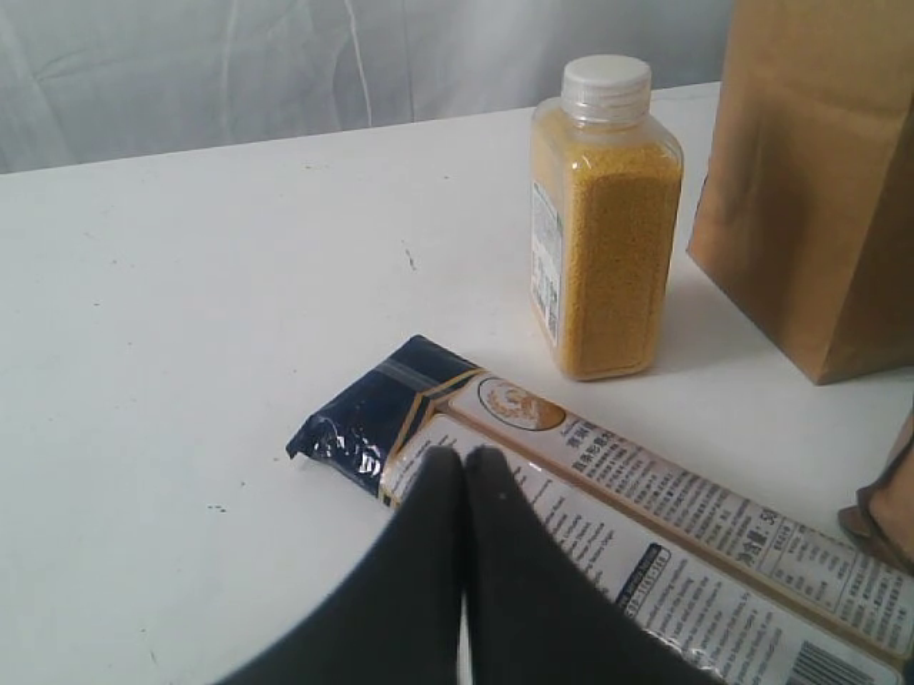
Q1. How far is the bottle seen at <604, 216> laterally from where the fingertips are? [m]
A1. right by 0.065

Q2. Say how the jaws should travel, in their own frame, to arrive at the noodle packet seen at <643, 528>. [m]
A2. right by 0.070 / down by 0.099 / forward by 0.120

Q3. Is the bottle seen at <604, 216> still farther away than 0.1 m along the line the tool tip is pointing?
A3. yes

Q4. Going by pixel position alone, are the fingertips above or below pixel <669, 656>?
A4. above

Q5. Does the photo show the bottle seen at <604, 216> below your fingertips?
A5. no

